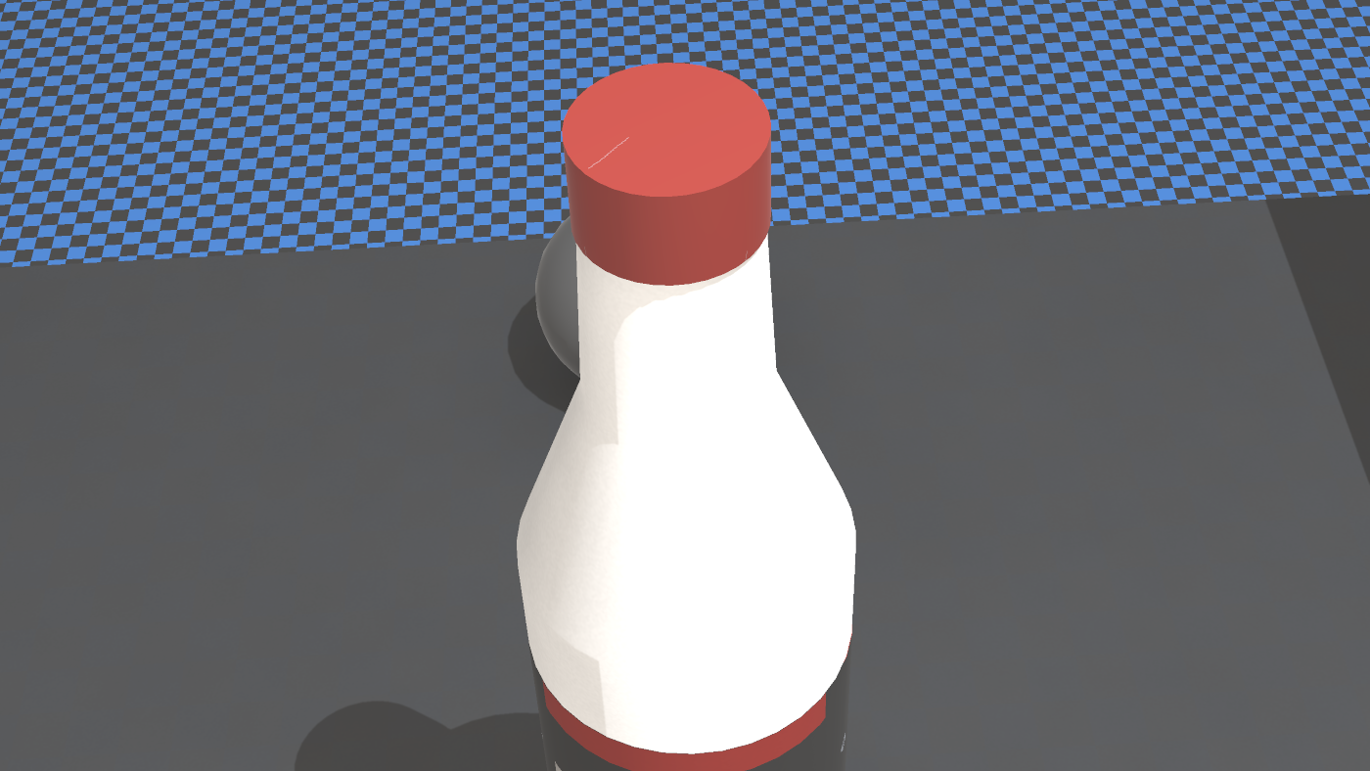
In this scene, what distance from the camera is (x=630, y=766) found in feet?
1.181

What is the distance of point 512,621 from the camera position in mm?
517

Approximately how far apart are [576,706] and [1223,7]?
1.688 metres

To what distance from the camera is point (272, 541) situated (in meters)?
0.538

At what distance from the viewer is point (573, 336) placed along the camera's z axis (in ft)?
1.767

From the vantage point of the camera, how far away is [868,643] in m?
0.509

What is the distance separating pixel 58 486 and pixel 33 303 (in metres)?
0.076

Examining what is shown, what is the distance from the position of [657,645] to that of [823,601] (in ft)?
0.099

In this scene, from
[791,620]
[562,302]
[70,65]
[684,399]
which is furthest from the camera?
[70,65]

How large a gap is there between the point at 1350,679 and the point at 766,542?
0.754 ft

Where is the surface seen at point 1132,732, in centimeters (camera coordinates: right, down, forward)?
(10.8, 8.4, 48.9)

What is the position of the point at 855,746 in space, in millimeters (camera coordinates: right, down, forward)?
(41, 87, 488)

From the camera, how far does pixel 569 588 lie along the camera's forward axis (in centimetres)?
33.8

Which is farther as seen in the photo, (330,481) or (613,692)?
(330,481)

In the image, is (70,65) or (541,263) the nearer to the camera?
(541,263)

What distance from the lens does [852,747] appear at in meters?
0.488

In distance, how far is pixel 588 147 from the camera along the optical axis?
287 mm

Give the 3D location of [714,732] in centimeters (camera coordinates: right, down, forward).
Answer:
(0.5, 6.0, 34.9)

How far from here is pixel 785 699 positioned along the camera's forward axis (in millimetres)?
350

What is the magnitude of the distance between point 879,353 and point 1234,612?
0.413 ft

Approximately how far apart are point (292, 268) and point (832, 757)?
0.291 m

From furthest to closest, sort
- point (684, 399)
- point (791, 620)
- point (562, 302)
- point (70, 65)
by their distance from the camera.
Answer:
1. point (70, 65)
2. point (562, 302)
3. point (791, 620)
4. point (684, 399)
